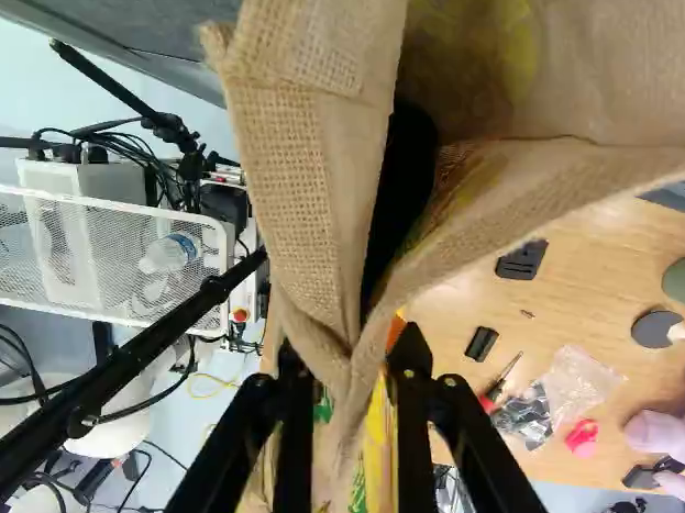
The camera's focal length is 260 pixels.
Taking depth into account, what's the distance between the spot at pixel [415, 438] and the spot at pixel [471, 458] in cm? It comes to 2.2 cm.
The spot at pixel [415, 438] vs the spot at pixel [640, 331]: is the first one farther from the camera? no
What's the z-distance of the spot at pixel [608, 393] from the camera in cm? It's 44.7 cm away.
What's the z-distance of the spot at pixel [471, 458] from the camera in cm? Depth: 9.2 cm.
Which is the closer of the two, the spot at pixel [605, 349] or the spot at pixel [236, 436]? That would be the spot at pixel [236, 436].
